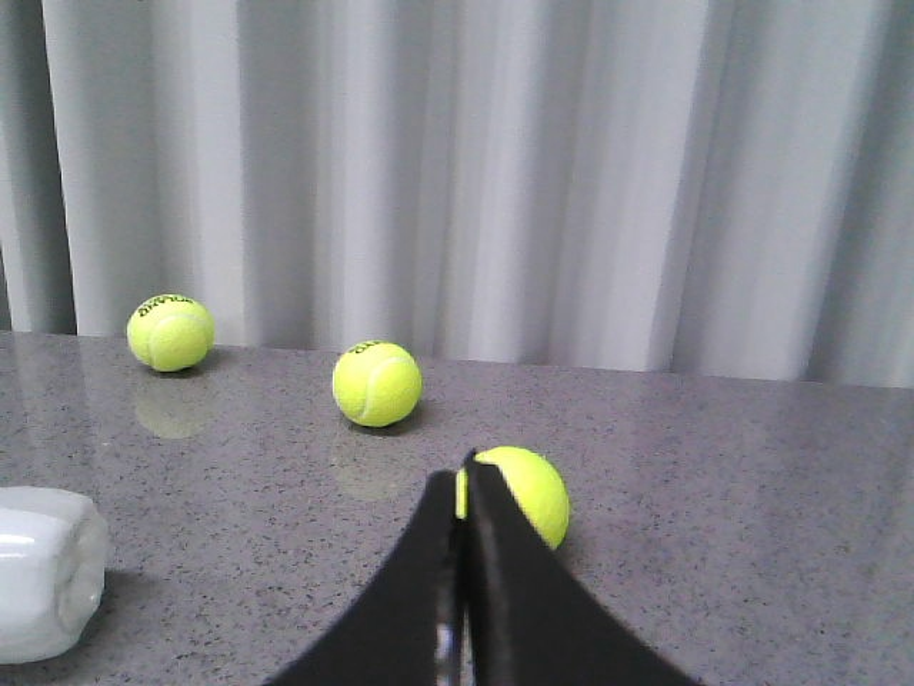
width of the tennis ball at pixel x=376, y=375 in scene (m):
0.067
